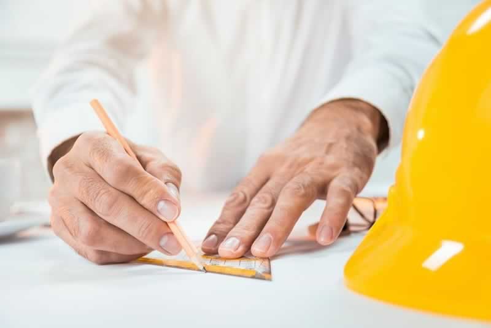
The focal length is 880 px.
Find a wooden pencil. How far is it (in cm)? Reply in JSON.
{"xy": [128, 149], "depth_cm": 73.2}
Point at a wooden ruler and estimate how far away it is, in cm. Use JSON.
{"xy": [216, 265], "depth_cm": 67.7}
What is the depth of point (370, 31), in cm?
109.7
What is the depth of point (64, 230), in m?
0.731
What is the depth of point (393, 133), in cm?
92.5
